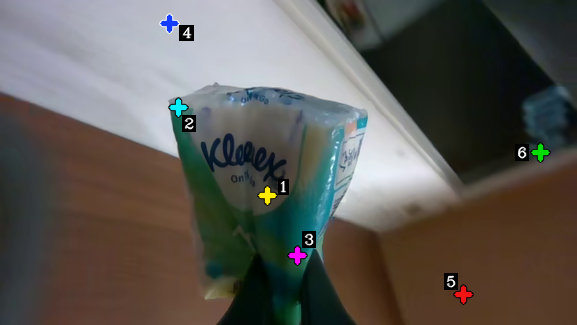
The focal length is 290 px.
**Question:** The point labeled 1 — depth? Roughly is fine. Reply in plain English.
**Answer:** Roughly 8 centimetres.

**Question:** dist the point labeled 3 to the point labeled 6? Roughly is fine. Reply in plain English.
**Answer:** Somewhere around 110 centimetres.

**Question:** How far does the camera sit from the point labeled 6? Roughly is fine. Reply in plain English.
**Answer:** I'd say 87 centimetres.

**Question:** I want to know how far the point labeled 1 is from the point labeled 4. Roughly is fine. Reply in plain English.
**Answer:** Around 37 centimetres, point to point.

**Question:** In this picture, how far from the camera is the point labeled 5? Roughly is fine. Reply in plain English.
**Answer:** Around 96 centimetres.

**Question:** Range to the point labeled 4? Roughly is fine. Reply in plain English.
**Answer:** Maybe 37 centimetres.

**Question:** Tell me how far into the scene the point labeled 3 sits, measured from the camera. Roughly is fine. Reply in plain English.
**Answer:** It's 8 centimetres away.

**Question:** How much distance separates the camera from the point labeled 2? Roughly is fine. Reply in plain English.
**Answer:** 8 centimetres or so.

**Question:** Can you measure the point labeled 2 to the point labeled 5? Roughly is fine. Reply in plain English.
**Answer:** I get 116 centimetres.

